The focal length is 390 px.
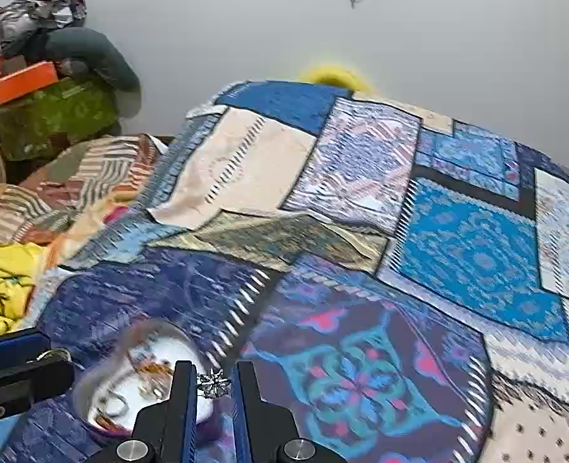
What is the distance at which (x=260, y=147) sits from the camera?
0.649 m

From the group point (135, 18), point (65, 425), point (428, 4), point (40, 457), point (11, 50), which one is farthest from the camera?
point (135, 18)

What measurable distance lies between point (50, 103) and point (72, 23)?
0.403m

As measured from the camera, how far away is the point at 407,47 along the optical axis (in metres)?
1.214

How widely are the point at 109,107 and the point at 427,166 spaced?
1.533 metres

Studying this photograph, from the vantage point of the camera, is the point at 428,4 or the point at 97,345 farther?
the point at 428,4

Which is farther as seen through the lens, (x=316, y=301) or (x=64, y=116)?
(x=64, y=116)

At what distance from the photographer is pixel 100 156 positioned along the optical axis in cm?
103.3

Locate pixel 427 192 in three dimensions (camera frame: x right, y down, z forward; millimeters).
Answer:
(225, -64, 583)

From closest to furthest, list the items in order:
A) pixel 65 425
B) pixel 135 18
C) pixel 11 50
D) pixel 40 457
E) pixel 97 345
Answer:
pixel 40 457 → pixel 65 425 → pixel 97 345 → pixel 11 50 → pixel 135 18

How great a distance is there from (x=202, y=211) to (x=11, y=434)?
0.392 meters

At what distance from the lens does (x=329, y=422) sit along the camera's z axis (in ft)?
0.791

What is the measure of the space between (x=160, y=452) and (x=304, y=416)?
0.196 metres

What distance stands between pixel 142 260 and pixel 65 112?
4.525 feet

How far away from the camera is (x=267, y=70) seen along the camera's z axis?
1.433 meters

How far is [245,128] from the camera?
2.176 feet

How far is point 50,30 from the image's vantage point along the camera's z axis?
126.5cm

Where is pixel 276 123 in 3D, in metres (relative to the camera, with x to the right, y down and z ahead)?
(-0.010, -0.193, 0.682)

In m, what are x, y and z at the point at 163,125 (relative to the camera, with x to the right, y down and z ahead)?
(-0.545, -0.506, 1.727)

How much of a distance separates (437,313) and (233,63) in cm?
137.5

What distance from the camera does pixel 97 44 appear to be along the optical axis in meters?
1.358

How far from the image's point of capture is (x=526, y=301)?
0.429 m

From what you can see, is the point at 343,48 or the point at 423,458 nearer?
the point at 423,458
